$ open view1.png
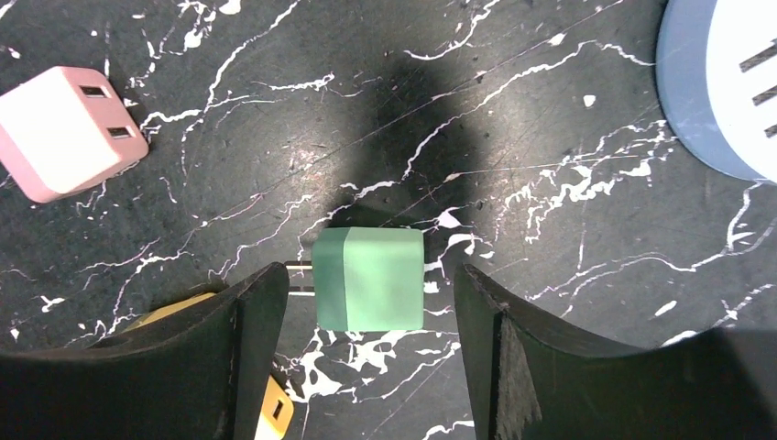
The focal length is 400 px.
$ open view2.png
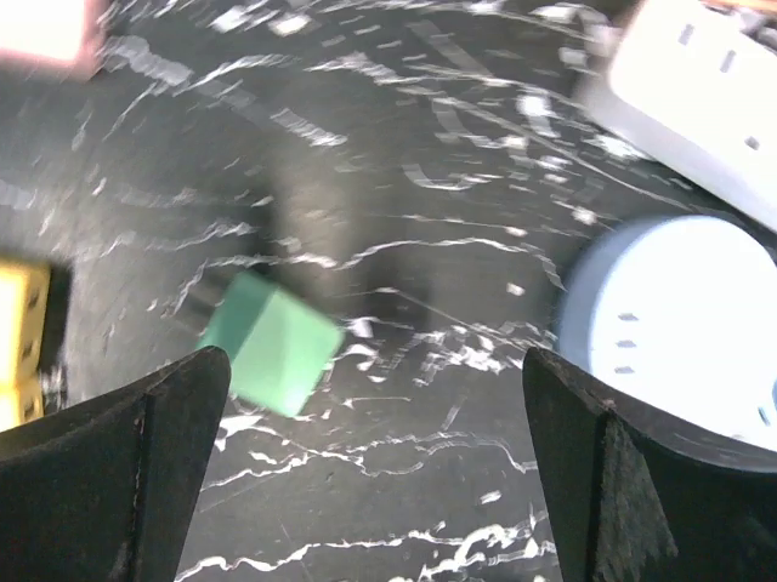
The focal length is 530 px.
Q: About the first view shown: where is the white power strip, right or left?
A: Right.
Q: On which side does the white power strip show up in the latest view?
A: Right.
